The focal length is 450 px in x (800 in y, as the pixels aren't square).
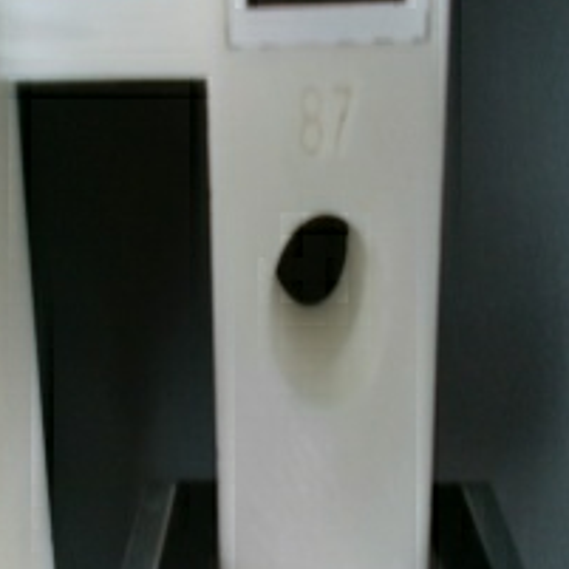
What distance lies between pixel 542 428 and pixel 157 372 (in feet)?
0.341

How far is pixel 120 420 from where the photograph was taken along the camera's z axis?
4.74 inches

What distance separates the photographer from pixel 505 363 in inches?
4.69

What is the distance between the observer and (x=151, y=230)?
4.50 inches

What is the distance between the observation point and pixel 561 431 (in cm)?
12.2

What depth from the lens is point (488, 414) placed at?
0.121 meters

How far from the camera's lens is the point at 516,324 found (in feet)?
0.387

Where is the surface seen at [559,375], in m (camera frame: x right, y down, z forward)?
(0.073, 0.014, 0.120)

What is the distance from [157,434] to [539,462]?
10.4 cm

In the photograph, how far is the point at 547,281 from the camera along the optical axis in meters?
0.116

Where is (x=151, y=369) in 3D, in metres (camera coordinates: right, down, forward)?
(-0.035, 0.013, 0.119)

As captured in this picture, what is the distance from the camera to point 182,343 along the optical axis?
0.118 m

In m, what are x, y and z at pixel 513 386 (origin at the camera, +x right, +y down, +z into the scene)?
(0.061, 0.015, 0.120)

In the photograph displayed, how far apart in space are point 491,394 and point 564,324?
0.021 meters

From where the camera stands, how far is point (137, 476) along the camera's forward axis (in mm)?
122

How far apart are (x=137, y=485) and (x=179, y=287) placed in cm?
3.3
